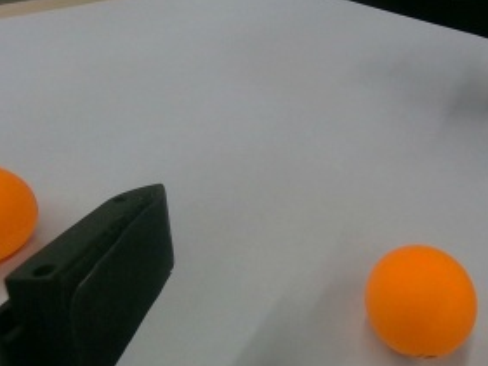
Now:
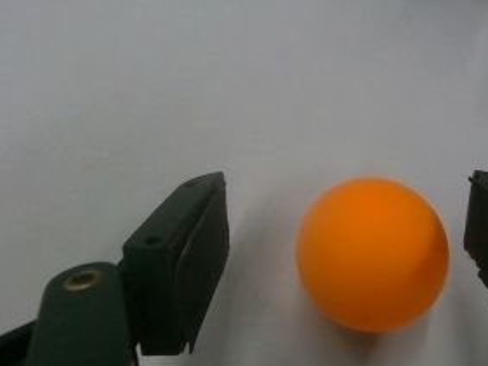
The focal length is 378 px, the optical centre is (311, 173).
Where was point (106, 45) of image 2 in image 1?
[224, 151]
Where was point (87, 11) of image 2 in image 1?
[211, 128]
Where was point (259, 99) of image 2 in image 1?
[331, 192]
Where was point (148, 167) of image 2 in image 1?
[254, 234]
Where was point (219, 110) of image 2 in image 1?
[303, 198]
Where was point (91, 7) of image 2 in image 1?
[214, 125]
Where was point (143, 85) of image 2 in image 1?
[249, 179]
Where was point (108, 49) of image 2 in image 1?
[225, 153]
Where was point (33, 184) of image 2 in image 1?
[178, 240]
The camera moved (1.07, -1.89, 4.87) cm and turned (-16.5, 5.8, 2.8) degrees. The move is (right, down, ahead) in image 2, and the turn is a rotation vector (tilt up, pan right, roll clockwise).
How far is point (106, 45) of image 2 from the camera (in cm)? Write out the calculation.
In image 1: (224, 151)
Lens distortion: small
Without the rotation = (224, 151) rotated by (16.5, -5.8, -2.8) degrees = (172, 40)
Parallax in x = 172 - 106 = 66 px
Pixels from centre = 172 - 311 = -139 px
Depth = (focal length · move right - pixels from centre · move ahead) / parallax = (378 · 1.07 - (-139) · 4.87) / 66 = (404.46 - (-676.93)) / 66 = 1081.39 / 66 = 16.4 cm
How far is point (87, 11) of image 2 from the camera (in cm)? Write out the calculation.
In image 1: (211, 128)
Lens distortion: small
Without the rotation = (211, 128) rotated by (16.5, -5.8, -2.8) degrees = (153, 13)
Parallax in x = 153 - 87 = 66 px
Pixels from centre = 153 - 311 = -158 px
Depth = (focal length · move right - pixels from centre · move ahead) / parallax = (378 · 1.07 - (-158) · 4.87) / 66 = (404.46 - (-769.46)) / 66 = 1173.92 / 66 = 17.8 cm
